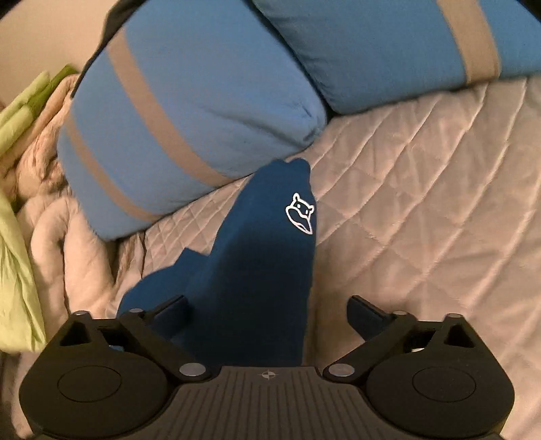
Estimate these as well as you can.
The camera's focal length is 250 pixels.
Q1. camera to the surface at <444, 114> distance pls
A1. ~7.7 inches

Q2. Find any pillows. Give the pixel, then the depth in inches.
A2. <225, 118>, 10.7 inches

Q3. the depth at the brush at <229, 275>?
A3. no brush in view

Q4. Find a rumpled beige quilt. Give the pixel, then the depth in inches.
A4. <68, 244>, 18.9 inches

Q5. what depth is the surface at <427, 405> at
A5. ~1.5 inches

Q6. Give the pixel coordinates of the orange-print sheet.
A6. not in frame

